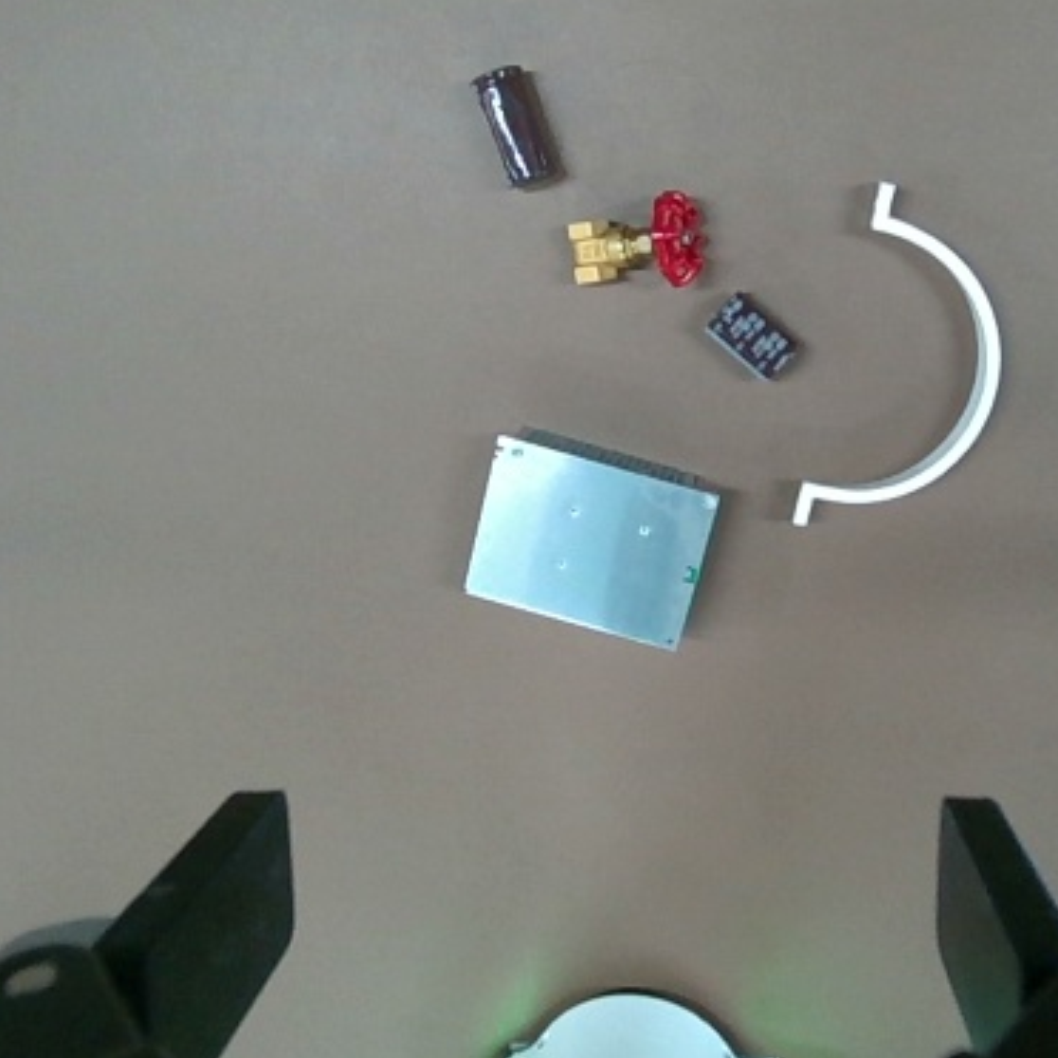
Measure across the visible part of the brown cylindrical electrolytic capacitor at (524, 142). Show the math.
Physical span: about 6.5 cm
Opposite edges: (497, 68), (540, 182)
Apparent span = sqrt((540 - 497)^2 + (182 - 68)^2) = 122 px
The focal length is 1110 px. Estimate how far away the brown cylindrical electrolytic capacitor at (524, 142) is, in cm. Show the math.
Depth = focal length * physical span / apparent span = 1110 * 6.5 / 122 = 59.1 cm
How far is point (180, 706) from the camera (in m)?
0.717
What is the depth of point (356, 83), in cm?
62.8
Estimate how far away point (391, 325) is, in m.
0.655
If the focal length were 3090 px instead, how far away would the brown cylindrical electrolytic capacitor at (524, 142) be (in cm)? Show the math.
Depth = focal length * physical span / apparent span = 3090 * 6.5 / 122 = 164.6 cm
